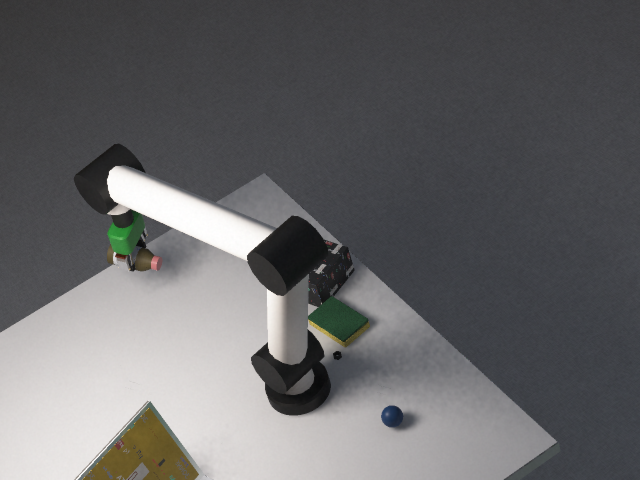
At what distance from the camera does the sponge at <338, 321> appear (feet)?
11 ft
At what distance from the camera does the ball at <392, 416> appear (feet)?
10 ft
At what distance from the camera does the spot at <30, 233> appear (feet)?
16 ft
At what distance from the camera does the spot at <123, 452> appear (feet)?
10 ft
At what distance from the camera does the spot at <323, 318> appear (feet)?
11 ft
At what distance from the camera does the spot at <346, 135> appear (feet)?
16 ft
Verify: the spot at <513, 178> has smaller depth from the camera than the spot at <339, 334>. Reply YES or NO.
NO
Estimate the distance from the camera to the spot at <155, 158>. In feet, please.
17 ft
